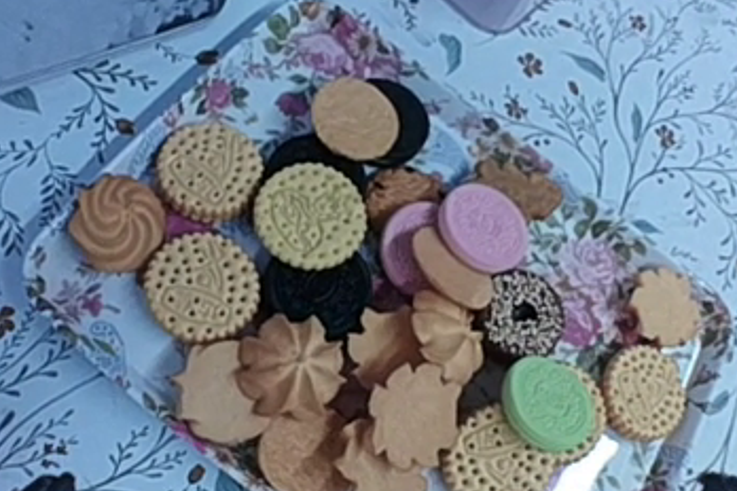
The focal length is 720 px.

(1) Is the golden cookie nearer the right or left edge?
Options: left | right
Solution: left
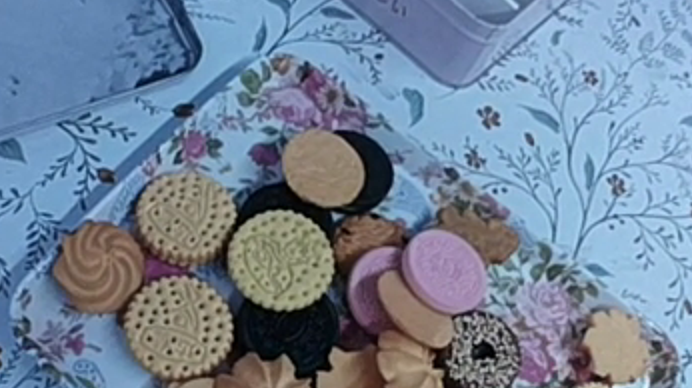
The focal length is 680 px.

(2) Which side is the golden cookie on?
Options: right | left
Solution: left
